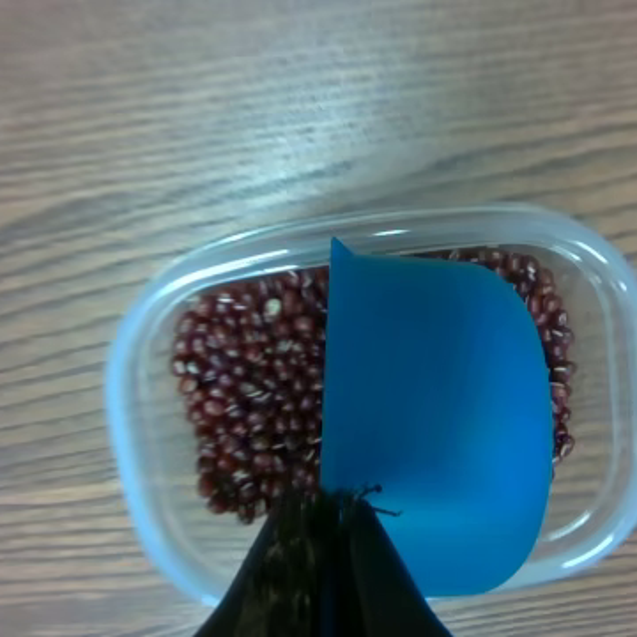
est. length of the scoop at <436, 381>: 70 mm
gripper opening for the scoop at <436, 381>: 45 mm
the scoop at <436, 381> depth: 111 mm
